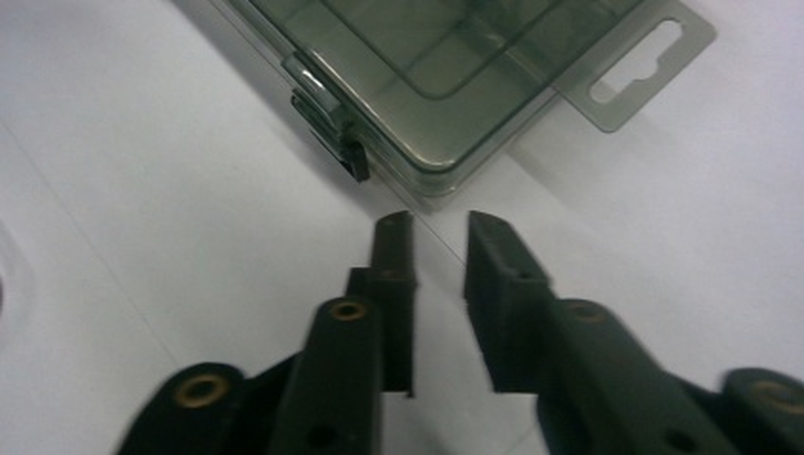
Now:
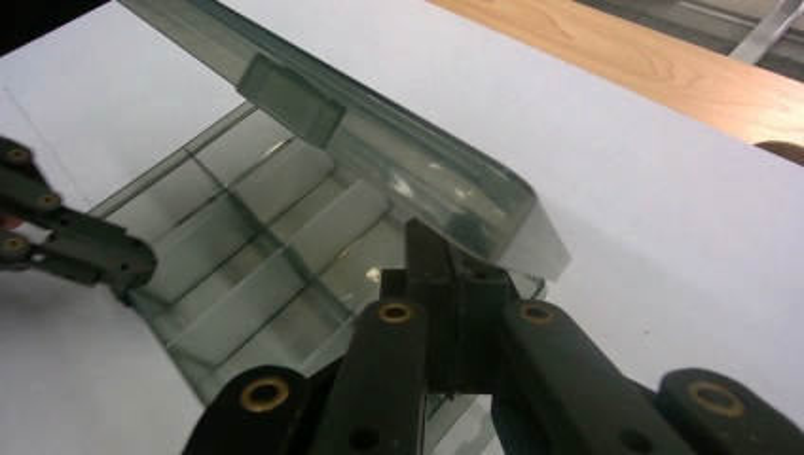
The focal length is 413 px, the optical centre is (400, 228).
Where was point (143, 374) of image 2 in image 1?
[170, 49]
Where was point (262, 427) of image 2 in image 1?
on the gripper
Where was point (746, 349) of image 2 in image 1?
out of view
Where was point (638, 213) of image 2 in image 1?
out of view
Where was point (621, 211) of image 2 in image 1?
out of view
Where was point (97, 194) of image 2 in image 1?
out of view
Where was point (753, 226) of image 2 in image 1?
out of view
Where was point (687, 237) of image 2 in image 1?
out of view
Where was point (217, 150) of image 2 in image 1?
out of view
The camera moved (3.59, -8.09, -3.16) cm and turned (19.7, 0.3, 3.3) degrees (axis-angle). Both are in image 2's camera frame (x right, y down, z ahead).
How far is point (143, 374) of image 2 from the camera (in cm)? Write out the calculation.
Match in image 1: (170, 49)
Lens distortion: small
Without the rotation = (170, 49) rotated by (-19.7, -0.3, -3.3) degrees = (179, 213)
Parallax in y = 213 - 374 = -161 px
Pixels from centre = 213 - 228 = -15 px
Depth = (focal length × move down - pixels from centre × move ahead) / parallax = (413 × (-8.09) - (-15) × (-3.16)) / (-161) = (-3341.17 - 47.4) / (-161) = -3388.57 / (-161) = 21.0 cm
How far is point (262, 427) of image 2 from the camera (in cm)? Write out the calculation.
Match in image 1: it moves with the camera, so can't triangulate
Depth ≈ 5.2 cm
